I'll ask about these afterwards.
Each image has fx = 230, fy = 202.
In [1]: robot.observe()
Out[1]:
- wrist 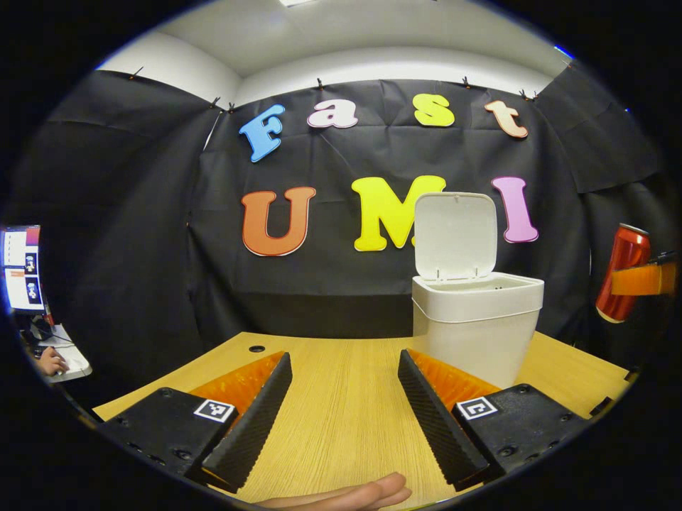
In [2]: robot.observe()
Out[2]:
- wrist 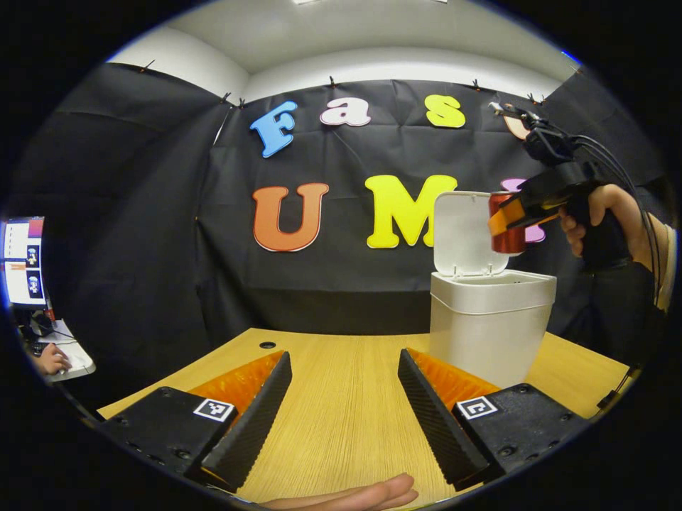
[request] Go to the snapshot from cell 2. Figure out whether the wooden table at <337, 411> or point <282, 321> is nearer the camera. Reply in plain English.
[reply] The wooden table at <337, 411> is closer.
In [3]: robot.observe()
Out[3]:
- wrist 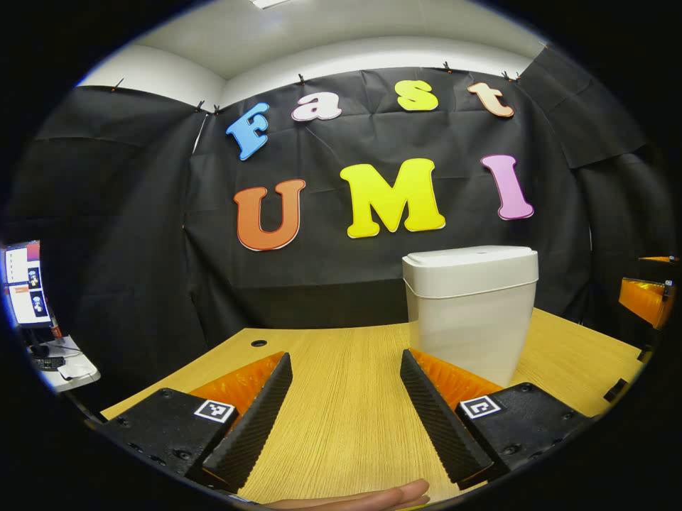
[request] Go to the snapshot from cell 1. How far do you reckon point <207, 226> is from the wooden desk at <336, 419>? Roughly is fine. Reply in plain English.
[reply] Around 840 mm.
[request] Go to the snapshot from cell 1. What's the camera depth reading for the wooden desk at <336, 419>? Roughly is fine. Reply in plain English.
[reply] 314 mm or so.
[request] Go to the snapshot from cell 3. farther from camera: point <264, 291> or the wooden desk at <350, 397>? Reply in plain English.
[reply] Probably point <264, 291>.
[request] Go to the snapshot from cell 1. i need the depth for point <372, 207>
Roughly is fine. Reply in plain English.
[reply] Maybe 733 mm.
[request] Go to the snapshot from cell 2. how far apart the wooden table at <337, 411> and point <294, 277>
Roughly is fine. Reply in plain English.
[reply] Around 522 mm, point to point.
